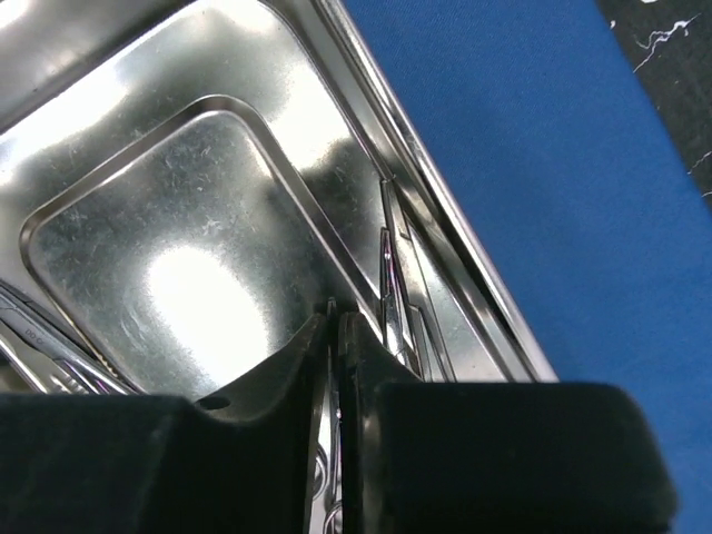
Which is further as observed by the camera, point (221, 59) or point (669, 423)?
point (669, 423)

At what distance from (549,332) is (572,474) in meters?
0.140

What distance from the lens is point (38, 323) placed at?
148 mm

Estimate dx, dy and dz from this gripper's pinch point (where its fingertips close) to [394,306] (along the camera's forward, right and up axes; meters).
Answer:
(0.002, 0.021, 0.005)

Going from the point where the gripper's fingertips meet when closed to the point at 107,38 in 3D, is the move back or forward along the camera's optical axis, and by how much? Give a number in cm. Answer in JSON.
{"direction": "back", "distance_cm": 2.0}

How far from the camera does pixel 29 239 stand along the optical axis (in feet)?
0.472

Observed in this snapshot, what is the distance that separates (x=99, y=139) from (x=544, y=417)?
15.3 centimetres

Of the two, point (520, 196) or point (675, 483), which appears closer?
point (520, 196)

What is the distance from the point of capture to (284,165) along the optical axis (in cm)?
14.4

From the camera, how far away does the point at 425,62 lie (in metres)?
0.138

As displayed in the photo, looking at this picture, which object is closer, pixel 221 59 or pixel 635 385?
pixel 221 59

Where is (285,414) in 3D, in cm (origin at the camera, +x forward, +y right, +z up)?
(6.8, -1.1, -2.2)

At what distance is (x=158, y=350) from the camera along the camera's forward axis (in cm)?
15.4

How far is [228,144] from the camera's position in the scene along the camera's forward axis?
141 mm

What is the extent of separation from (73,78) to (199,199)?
2.02 inches

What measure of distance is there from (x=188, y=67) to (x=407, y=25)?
0.070 meters

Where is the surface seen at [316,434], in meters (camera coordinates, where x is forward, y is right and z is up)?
(0.125, -0.012, -0.047)

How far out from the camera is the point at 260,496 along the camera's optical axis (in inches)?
2.35

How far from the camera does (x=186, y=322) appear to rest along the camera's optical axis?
15.2 cm

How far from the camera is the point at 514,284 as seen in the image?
154 mm

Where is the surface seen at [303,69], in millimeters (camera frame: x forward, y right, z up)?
(138, -17, 64)

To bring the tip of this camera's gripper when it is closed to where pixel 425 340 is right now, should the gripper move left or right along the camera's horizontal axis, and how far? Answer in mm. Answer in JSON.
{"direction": "right", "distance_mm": 32}

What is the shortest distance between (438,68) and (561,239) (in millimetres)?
71

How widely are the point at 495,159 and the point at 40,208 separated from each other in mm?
151

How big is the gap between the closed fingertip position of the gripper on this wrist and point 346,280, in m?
0.015
